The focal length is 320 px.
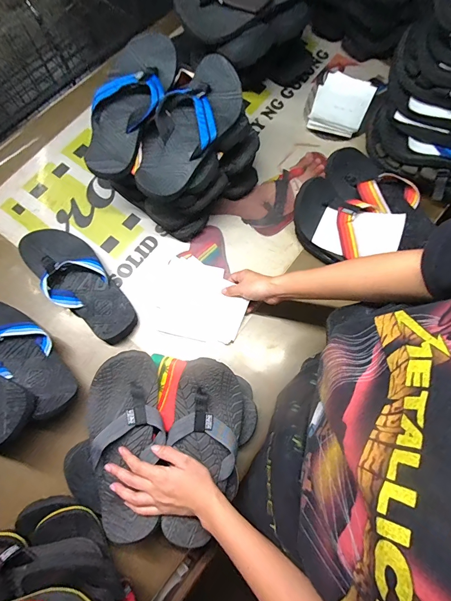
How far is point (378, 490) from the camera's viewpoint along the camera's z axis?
0.620 feet

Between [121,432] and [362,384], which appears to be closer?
[362,384]

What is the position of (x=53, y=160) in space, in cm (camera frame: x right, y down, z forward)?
(-38.7, -31.5, 72.9)

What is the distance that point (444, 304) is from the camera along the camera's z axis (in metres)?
0.24

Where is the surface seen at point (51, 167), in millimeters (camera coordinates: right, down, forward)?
(-390, -297, 723)

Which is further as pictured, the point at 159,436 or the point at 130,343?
the point at 130,343

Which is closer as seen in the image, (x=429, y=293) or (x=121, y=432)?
(x=429, y=293)

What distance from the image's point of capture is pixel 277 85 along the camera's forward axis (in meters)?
0.79

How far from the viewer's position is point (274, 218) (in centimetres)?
68.2

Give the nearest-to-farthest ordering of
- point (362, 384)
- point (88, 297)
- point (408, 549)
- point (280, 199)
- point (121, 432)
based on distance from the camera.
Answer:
point (408, 549), point (362, 384), point (121, 432), point (88, 297), point (280, 199)

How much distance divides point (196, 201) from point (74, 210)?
297 mm

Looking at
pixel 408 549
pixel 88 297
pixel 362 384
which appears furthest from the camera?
pixel 88 297

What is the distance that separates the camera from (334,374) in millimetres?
284

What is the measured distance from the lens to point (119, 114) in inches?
21.54

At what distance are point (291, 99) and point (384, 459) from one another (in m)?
0.82

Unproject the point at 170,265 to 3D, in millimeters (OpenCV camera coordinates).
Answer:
(-111, -71, 651)

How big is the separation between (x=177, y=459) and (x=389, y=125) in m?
0.68

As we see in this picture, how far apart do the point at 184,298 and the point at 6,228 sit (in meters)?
0.41

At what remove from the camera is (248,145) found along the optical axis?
23.28 inches

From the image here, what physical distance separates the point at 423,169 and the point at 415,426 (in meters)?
0.60

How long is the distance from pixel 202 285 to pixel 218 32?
513mm

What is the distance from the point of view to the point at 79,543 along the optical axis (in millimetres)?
436

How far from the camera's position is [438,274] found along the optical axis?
0.33m
